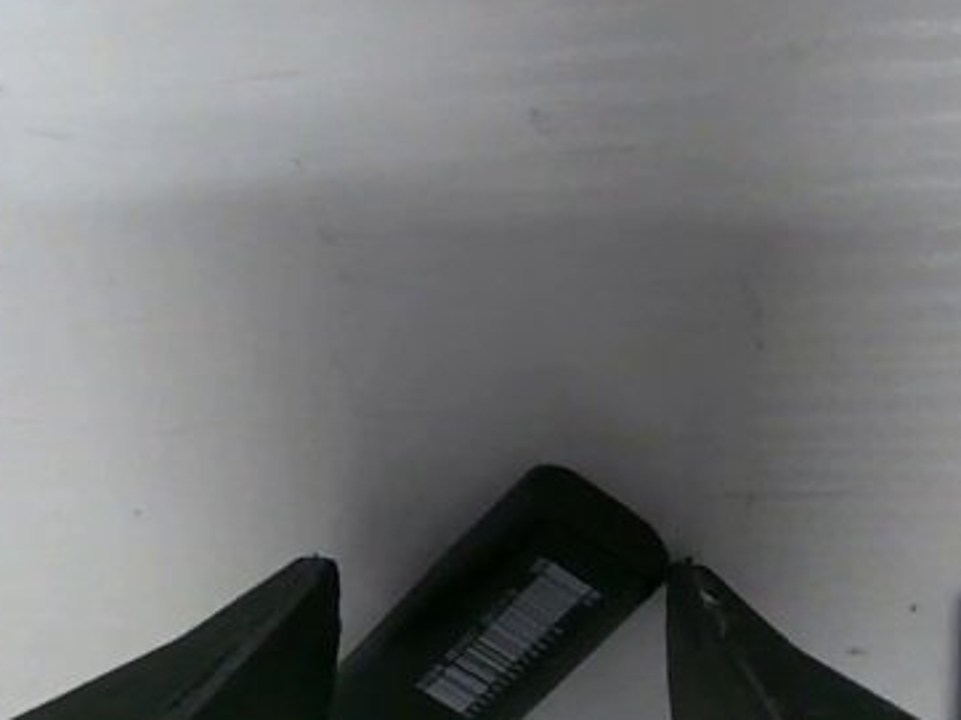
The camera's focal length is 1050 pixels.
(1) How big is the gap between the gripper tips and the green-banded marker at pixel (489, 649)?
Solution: about 0.3 in
